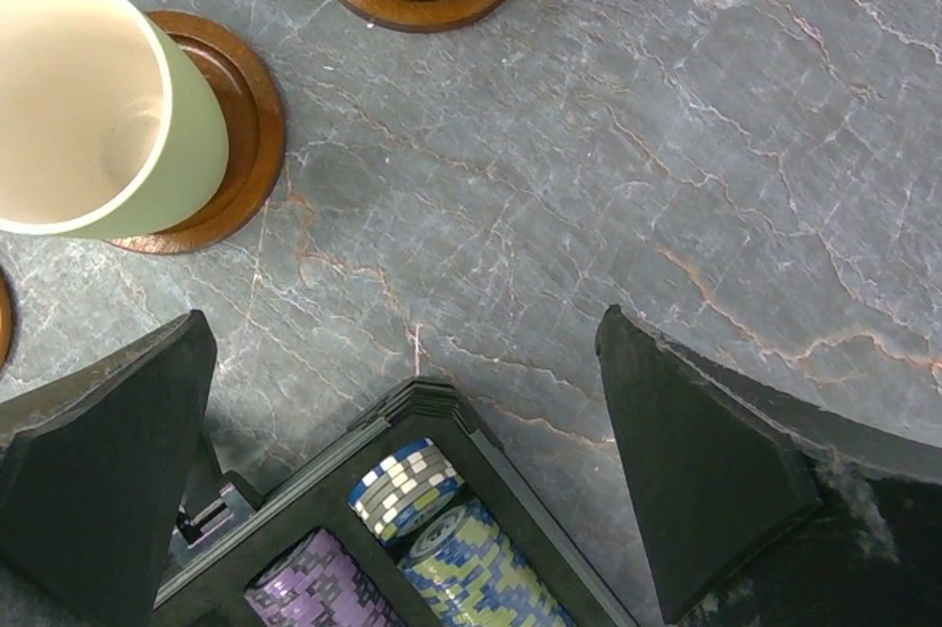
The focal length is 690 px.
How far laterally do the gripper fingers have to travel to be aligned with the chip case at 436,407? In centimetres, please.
I'd say 1.1 centimetres right.

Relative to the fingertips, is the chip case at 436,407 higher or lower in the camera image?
In the camera image, the chip case at 436,407 appears lower than the fingertips.

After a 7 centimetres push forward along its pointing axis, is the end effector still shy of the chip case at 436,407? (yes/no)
no

